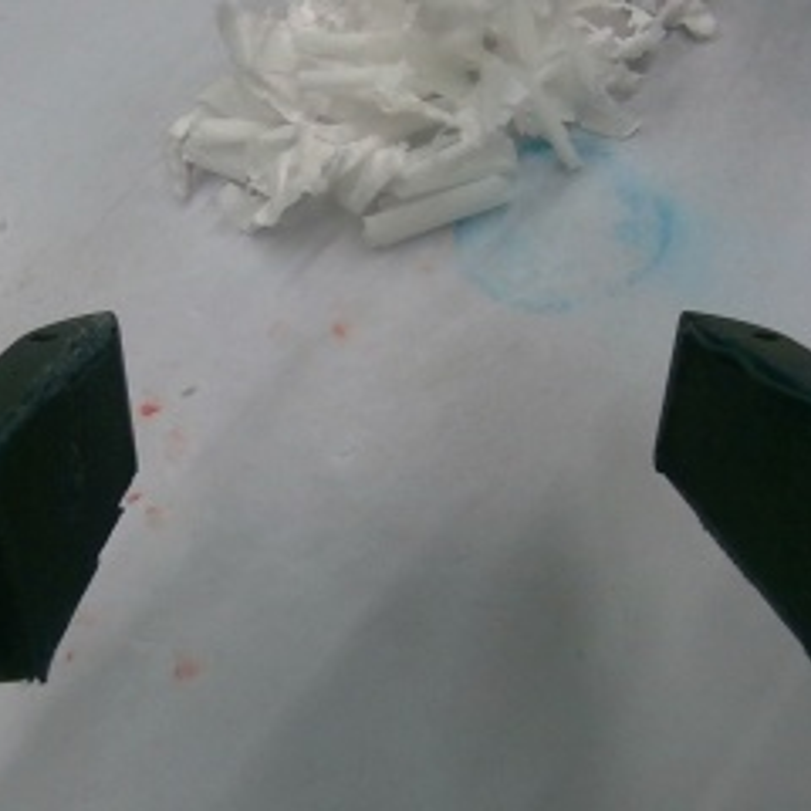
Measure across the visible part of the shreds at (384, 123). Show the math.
Physical size ~ 11.9 cm
Edges: (174, 123), (636, 123)
Apparent size = 636 - 174 = 462 px
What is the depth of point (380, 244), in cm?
16.9
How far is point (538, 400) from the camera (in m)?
0.14
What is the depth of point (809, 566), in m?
0.08
